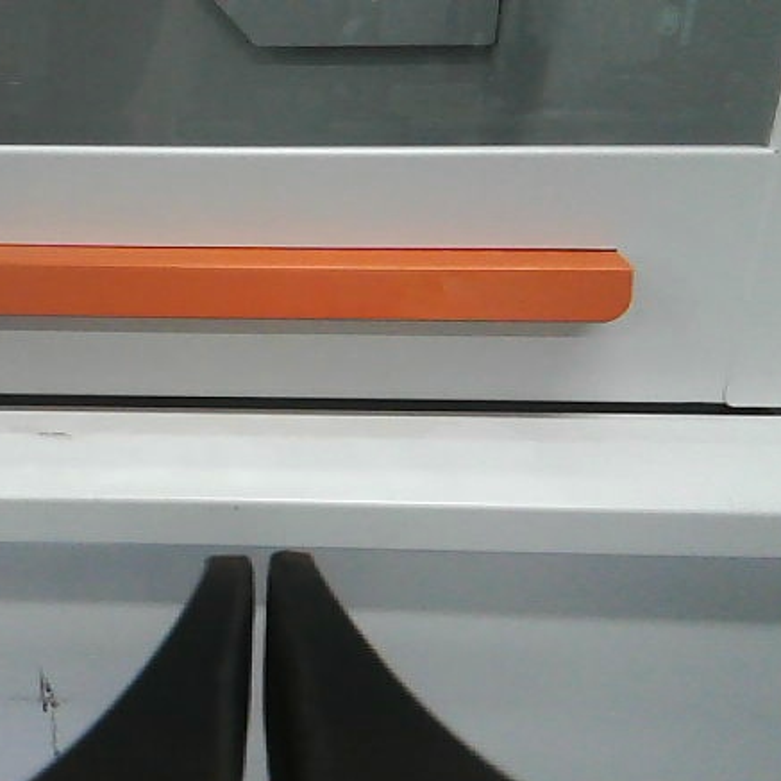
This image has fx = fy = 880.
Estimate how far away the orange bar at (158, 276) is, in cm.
35.2
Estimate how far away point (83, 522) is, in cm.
33.4
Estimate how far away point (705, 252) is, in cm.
34.2
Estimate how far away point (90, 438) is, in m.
0.357
